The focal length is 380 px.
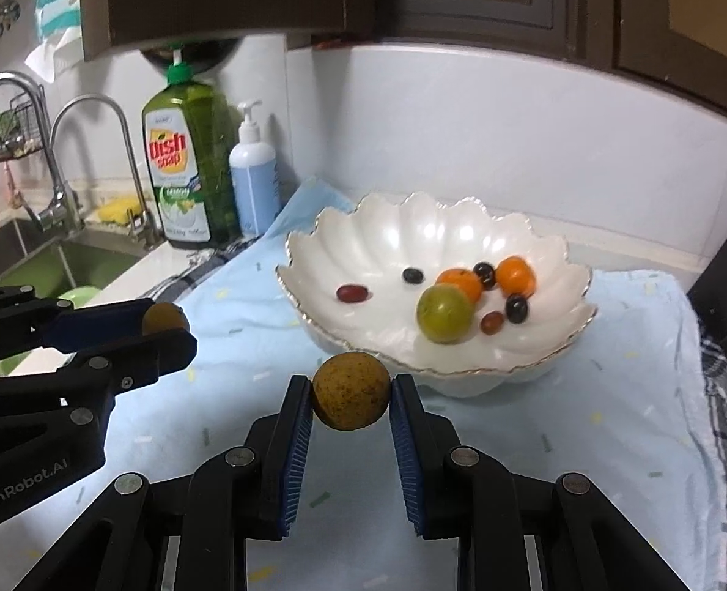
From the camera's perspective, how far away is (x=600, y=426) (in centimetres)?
24.6

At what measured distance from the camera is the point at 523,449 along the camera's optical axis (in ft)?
0.784

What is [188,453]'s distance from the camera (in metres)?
0.236

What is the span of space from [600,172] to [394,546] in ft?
1.416

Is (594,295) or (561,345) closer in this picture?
(561,345)

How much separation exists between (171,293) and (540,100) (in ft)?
1.536

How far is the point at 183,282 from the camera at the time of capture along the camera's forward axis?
15.57 inches

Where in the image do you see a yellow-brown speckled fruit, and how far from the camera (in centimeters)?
[352, 393], 11.1 centimeters

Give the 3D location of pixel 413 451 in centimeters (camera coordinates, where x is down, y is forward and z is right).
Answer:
(3.6, 8.2, 1.2)

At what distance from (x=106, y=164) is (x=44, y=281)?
0.910 feet

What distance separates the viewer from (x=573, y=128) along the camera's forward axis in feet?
1.151

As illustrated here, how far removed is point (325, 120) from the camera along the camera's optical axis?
44.0cm

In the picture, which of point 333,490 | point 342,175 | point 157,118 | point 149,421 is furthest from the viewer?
point 342,175

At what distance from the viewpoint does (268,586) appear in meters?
0.164

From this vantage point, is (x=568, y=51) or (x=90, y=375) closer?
(x=90, y=375)

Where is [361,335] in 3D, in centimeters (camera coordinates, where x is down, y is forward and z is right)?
(3.5, 33.3, -0.2)

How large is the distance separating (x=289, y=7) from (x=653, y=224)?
48.8 cm

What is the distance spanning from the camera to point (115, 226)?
582 millimetres
